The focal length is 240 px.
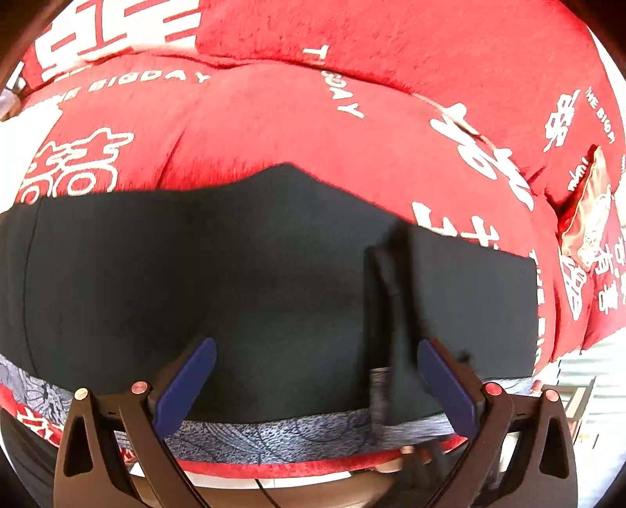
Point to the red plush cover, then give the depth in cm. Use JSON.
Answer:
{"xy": [351, 83], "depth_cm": 28.8}

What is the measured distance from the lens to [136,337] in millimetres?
116

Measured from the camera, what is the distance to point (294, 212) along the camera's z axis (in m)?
0.157

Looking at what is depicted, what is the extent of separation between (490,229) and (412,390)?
0.266 meters

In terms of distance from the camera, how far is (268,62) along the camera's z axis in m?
0.259

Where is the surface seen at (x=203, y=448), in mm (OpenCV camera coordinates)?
(-72, 118, 111)

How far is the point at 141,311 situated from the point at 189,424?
0.253 ft

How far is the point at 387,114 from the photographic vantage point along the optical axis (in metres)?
0.279

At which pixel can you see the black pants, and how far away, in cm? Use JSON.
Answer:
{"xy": [235, 281], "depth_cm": 14.2}

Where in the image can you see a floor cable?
(262, 489)

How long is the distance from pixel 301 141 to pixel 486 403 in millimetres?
240

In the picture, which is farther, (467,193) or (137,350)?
(467,193)

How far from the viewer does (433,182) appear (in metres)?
0.254

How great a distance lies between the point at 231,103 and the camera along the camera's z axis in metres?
0.221

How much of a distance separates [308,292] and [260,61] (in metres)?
0.349

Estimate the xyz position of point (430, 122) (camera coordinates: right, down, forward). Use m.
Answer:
(0.189, -0.234, 0.311)

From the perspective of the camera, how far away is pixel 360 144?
234 mm

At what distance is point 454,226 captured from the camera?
24.0cm

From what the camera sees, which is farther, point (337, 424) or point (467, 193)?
point (467, 193)
